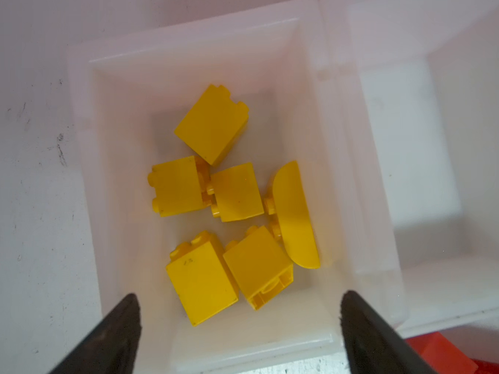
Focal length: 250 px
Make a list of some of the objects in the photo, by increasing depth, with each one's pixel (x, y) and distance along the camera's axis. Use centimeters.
yellow toy block: [197, 270], 15.3 cm
yellow toy block: [285, 202], 15.5 cm
yellow toy block: [260, 268], 15.7 cm
yellow toy block: [180, 185], 15.7 cm
yellow toy block: [211, 127], 15.9 cm
yellow toy block: [235, 190], 16.0 cm

